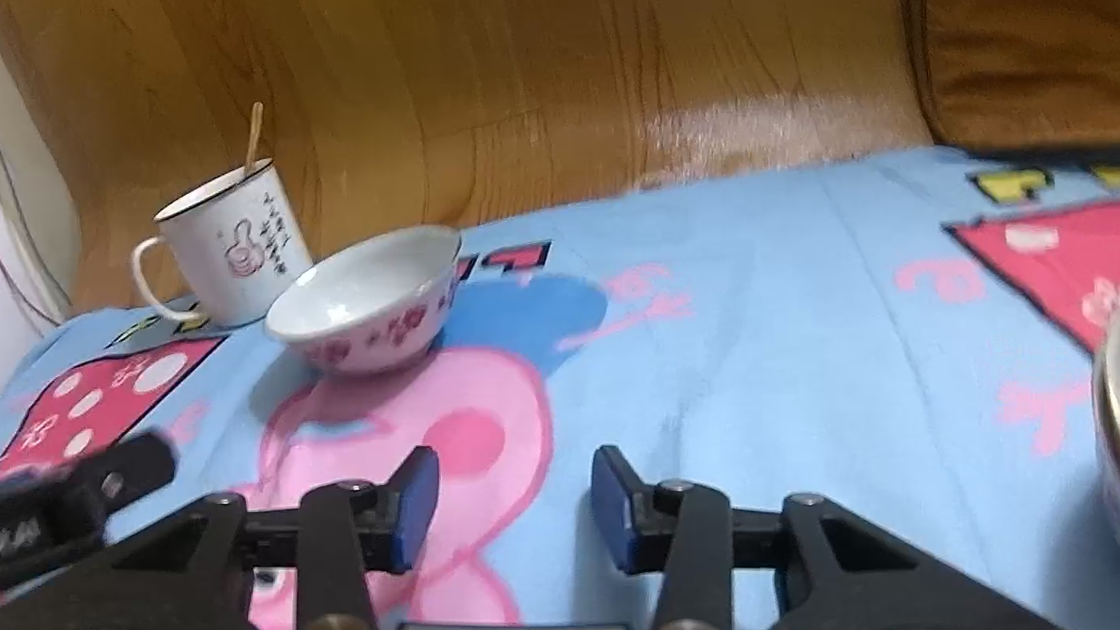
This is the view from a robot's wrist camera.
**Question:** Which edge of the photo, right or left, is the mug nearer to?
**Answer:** left

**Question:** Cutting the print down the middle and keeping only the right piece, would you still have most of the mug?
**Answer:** no

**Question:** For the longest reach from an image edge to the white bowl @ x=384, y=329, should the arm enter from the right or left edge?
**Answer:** right

